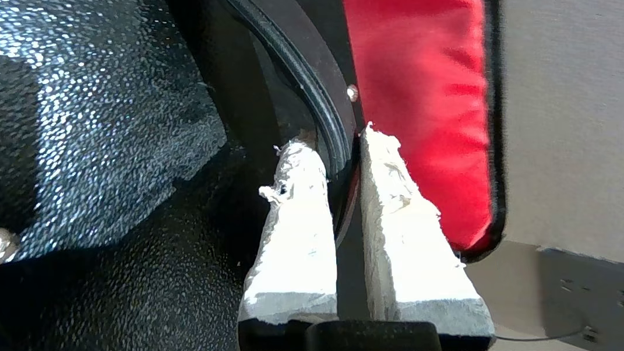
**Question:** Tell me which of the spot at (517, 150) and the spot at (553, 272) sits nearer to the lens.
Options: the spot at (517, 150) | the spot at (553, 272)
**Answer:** the spot at (517, 150)

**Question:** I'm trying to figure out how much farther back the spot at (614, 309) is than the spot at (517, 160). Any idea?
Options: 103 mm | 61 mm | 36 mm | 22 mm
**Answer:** 61 mm

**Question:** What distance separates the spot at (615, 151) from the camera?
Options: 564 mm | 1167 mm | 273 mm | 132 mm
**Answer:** 273 mm

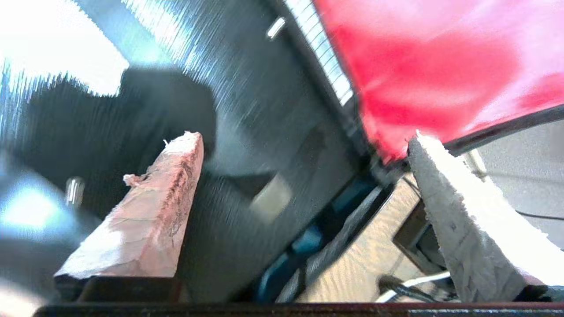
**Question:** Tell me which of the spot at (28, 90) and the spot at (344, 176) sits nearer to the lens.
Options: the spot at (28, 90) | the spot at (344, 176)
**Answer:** the spot at (28, 90)

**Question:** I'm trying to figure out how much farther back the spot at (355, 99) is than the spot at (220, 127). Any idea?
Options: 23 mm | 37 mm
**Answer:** 37 mm

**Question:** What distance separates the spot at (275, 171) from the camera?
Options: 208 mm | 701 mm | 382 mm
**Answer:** 208 mm

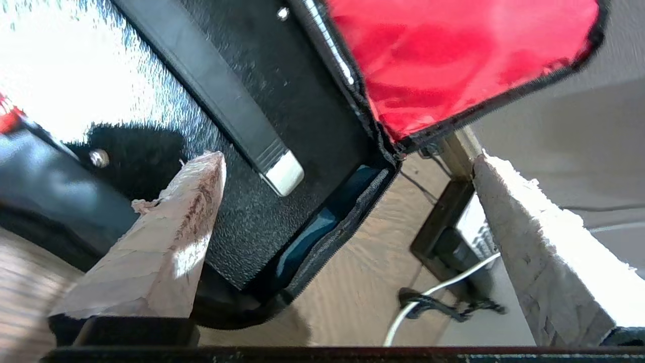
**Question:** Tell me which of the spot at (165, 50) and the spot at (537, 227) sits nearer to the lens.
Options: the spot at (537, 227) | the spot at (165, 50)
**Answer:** the spot at (537, 227)

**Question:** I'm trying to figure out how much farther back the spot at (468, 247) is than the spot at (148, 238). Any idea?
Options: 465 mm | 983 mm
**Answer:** 465 mm

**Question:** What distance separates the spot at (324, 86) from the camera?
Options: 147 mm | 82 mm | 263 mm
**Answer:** 263 mm

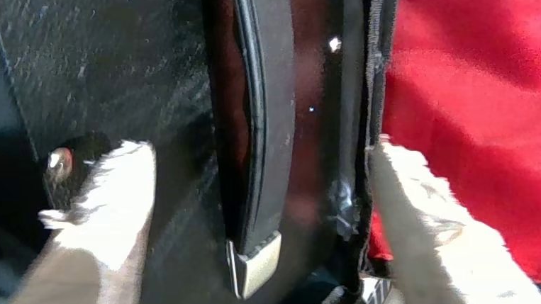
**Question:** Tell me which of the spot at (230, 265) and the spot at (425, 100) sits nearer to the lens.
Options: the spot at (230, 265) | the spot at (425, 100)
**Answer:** the spot at (230, 265)

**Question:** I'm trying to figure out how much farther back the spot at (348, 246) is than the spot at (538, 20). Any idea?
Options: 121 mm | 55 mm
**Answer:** 55 mm

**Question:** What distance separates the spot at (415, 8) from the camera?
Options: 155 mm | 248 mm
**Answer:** 248 mm

